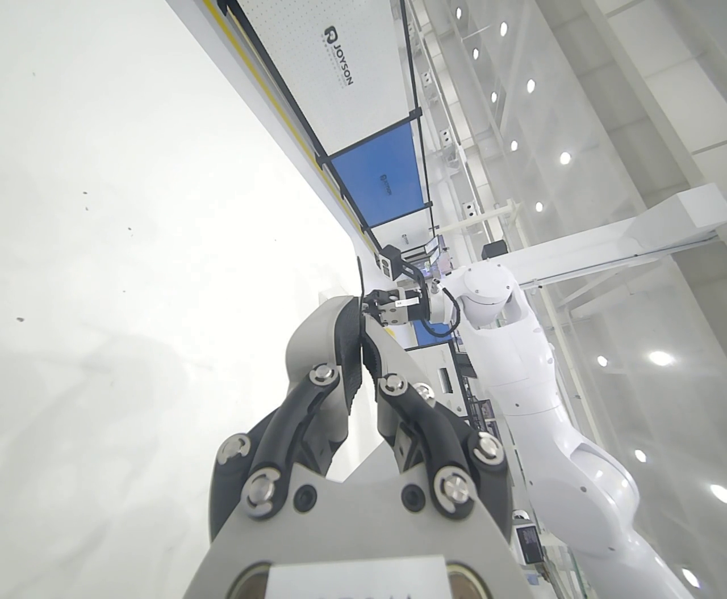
> Is the point at (342, 74) or the point at (633, 286) the nearer one?
A: the point at (342, 74) B: the point at (633, 286)
A
> Compute the depth of the point at (494, 201) in camera coordinates.
A: 1.09 m B: 2.13 m C: 4.16 m
C
> Identify whichever of the point at (439, 153) and the point at (414, 142) lies farther from the camera.
A: the point at (439, 153) B: the point at (414, 142)
A
> So how far away from us is the point at (349, 175) in this picture?
A: 2.26 m B: 1.43 m C: 0.91 m D: 3.57 m
A
> What distance is there between the point at (189, 483) and the point at (633, 286)?
A: 2.02 m B: 4.12 m C: 5.88 m D: 2.88 m
B
> Tell me how far into the scene the point at (189, 483) sits, measured from the camera.
A: 0.38 m B: 0.19 m
B
